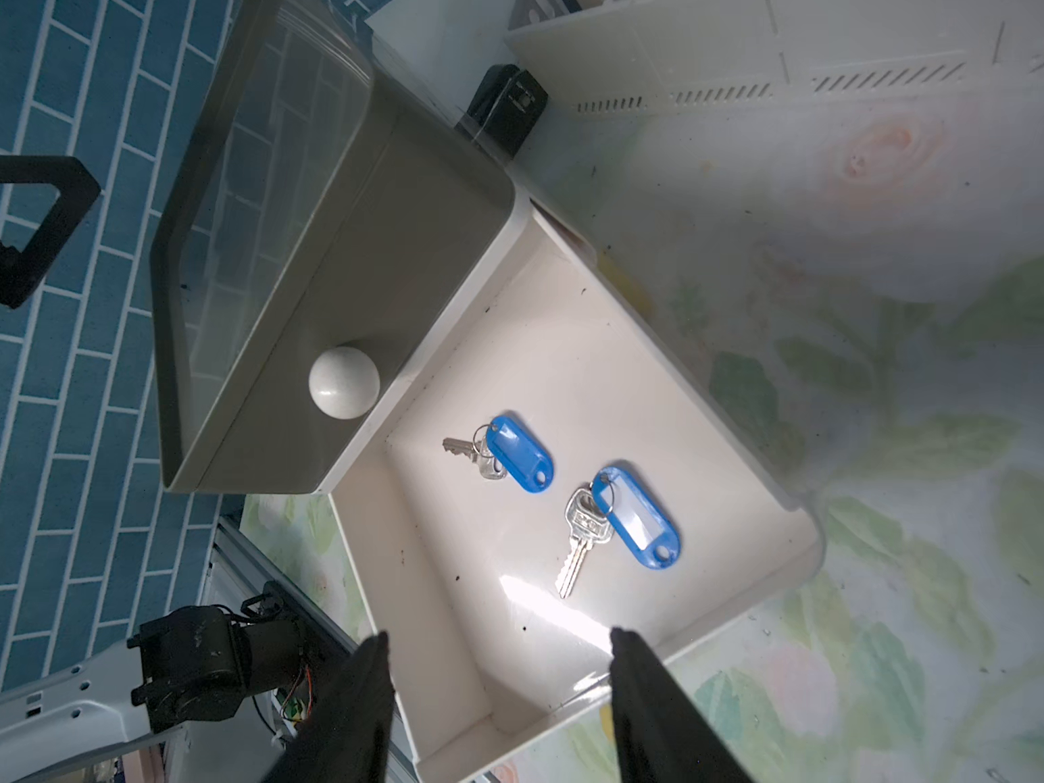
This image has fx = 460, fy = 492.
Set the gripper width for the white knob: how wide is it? roughly 2.9 centimetres
